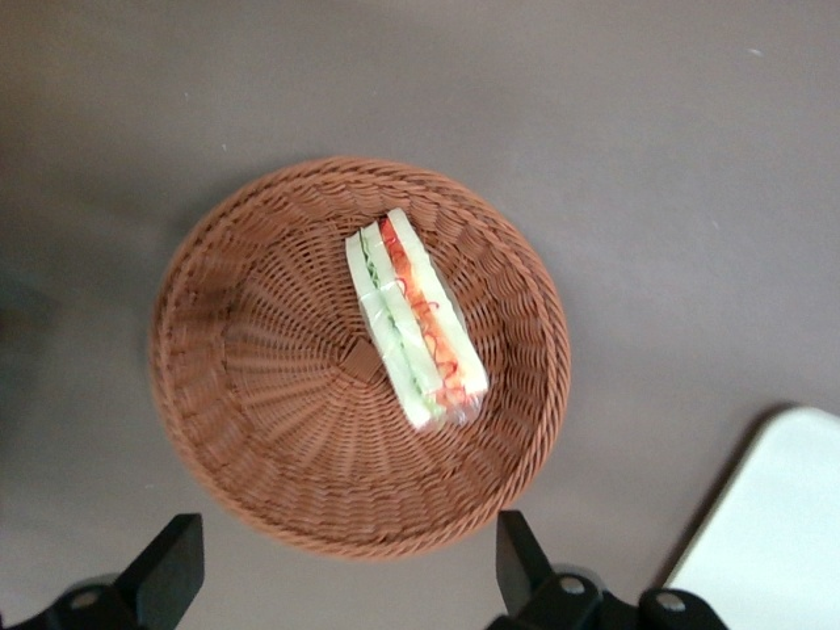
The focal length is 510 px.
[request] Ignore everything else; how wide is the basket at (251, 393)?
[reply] 289 mm, roughly.
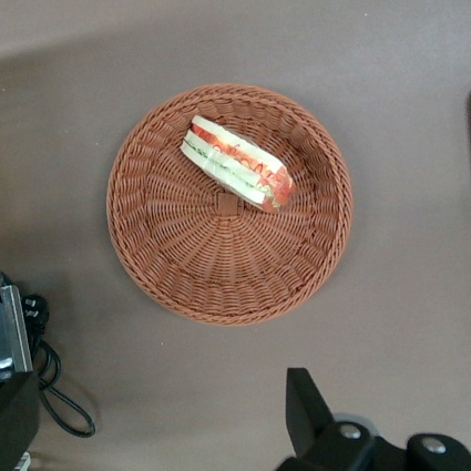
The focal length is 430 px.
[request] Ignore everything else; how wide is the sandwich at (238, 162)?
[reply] 55 mm, roughly.
